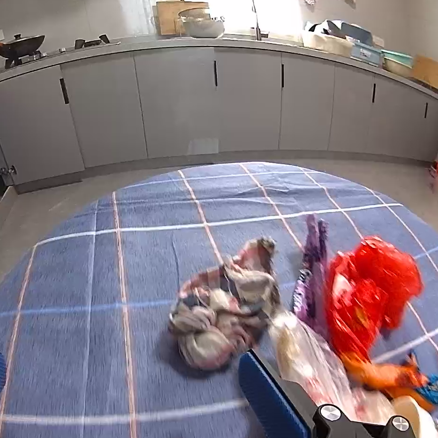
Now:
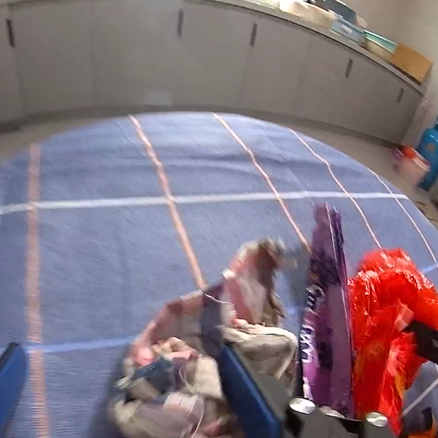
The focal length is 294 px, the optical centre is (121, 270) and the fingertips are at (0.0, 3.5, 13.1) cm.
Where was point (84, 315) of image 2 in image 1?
[153, 287]
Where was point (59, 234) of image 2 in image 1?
[135, 245]
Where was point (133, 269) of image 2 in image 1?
[182, 263]
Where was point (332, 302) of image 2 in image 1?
[315, 274]
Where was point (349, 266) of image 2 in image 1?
[330, 253]
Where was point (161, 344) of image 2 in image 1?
[192, 289]
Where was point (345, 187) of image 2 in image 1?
[339, 204]
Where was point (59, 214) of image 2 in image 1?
[135, 234]
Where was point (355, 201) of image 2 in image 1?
[346, 213]
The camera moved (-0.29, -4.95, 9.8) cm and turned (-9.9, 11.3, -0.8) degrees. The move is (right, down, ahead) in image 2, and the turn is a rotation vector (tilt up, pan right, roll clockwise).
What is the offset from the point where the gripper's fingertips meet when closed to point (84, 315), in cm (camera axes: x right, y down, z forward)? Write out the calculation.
Match in image 1: (153, 287)
Lens distortion: small
Corrected for the turn = (153, 287) rotated by (9.9, -11.3, 0.8) degrees = (95, 236)
Shift in y = 236 − 315 = -79 px
Pixels from centre = 236 − 270 = -34 px
Depth = (focal length × move down − pixels from centre × move ahead) ÷ shift = (294 × (-4.95) − (-34) × 9.8) ÷ (-79) = (-1455.3 − (-333.2)) ÷ (-79) = -1122.1 ÷ (-79) = 14.2 cm
Right of the camera = (x − centre x) × depth ÷ focal length = (84 − 121) × 14.2 ÷ 294 = -1.8 cm
Down from the camera = (y − centre y) × depth ÷ focal length = (315 − 270) × 14.2 ÷ 294 = 2.2 cm
From the fingertips = (right, down, depth) − fingertips = (-1.8, 2.2, 14.2) − (0.0, 3.5, 13.1) = (-1.8, -1.3, 1.1) cm
Between the fingers? no
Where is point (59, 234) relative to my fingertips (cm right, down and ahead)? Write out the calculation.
Match in image 1: (135, 245)
Lens distortion: small
Corrected for the turn = (135, 245) rotated by (9.9, -11.3, 0.8) degrees = (77, 192)
Shift in y = 192 − 234 = -42 px
Pixels from centre = 192 − 270 = -78 px
Depth = (focal length × move down − pixels from centre × move ahead) ÷ shift = (294 × (-4.95) − (-78) × 9.8) ÷ (-42) = (-1455.3 − (-764.4)) ÷ (-42) = -690.9 ÷ (-42) = 16.4 cm
Right of the camera = (x − centre x) × depth ÷ focal length = (59 − 121) × 16.4 ÷ 294 = -3.5 cm
Down from the camera = (y − centre y) × depth ÷ focal length = (234 − 270) × 16.4 ÷ 294 = -2.0 cm
From the fingertips = (right, down, depth) − fingertips = (-3.5, -2.0, 16.4) − (0.0, 3.5, 13.1) = (-3.5, -5.5, 3.3) cm
Between the fingers? no
